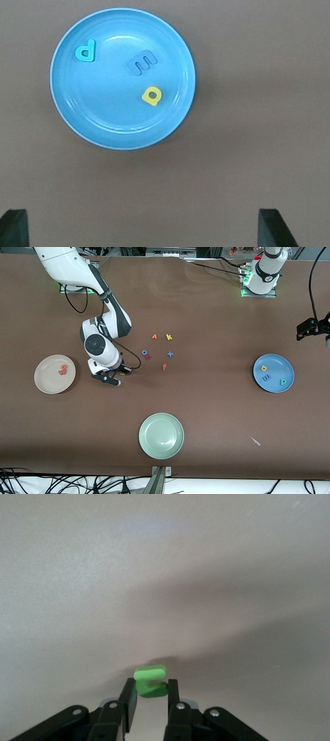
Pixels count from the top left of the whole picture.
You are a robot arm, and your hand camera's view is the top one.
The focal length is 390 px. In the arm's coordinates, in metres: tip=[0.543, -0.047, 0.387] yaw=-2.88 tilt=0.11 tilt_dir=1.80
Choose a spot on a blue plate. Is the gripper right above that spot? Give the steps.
Blue plate: pixel (77, 111)
Going straight down, the gripper lands at: (162, 61)
Gap right in the image ≈ -0.123 m
Gap up in the image ≈ -0.068 m
Image right, in the arm's axes = (cos(yaw), sin(yaw)) = (cos(-2.88), sin(-2.88)) = (-0.966, -0.259)
Image up, in the arm's axes = (-sin(yaw), cos(yaw)) = (0.259, -0.966)
Move = gap right × image right + gap up × image up = -0.123 × (-0.966, -0.259) + (-0.068) × (0.259, -0.966) = (0.101, 0.098) m
Target = tip + move = (0.543, -0.047) + (0.101, 0.098) = (0.644, 0.051) m
Distance to move = √(0.101² + 0.098²) = 0.141 m
Lined up (within 0.02 m)? 0.141 ≥ 0.02, so no
